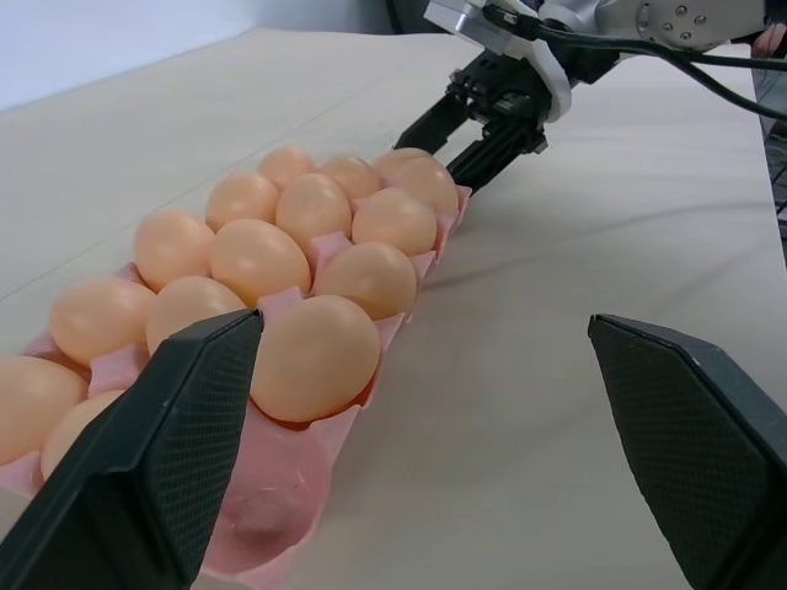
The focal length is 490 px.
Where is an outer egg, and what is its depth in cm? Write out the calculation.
Position in the image: (317, 355)
Edges: (305, 421), (330, 296)
Size in pixels = √((330 − 305)² + (421 − 296)²) = 127 px
Physical size ≈ 4.0 cm
Distance = focal length × physical size / size in pixels = 490 × 4.0 / 127 = 15.4 cm
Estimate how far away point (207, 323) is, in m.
0.089
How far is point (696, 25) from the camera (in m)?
0.248
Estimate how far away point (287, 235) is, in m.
0.194
